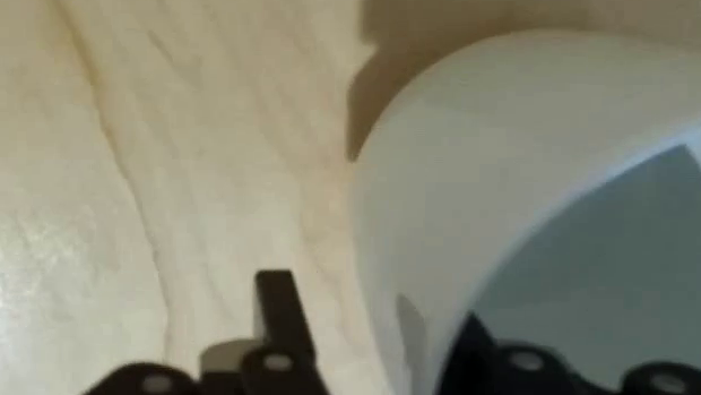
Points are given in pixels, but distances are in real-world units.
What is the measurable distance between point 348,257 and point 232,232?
1.19 inches

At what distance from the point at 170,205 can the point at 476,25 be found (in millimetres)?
83

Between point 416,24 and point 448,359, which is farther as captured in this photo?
point 416,24

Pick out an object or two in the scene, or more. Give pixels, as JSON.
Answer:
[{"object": "mug", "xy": [481, 148]}]

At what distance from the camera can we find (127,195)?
0.646 feet

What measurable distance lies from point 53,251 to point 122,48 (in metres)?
0.05

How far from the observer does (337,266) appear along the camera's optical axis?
8.39 inches

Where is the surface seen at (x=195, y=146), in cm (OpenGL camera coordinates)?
(-3.7, 1.2, -19.6)

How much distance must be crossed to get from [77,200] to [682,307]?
0.15 metres

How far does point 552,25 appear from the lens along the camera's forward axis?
0.667ft

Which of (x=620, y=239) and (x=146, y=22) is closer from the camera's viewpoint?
(x=146, y=22)

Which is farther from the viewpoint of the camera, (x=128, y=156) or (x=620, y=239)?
(x=620, y=239)

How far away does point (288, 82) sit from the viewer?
195 mm

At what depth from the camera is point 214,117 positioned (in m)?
0.20

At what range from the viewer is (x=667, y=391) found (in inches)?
5.01

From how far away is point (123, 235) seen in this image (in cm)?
20.0

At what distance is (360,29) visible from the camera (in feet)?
0.64

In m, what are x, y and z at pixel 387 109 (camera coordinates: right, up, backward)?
(0.008, 0.021, -0.199)
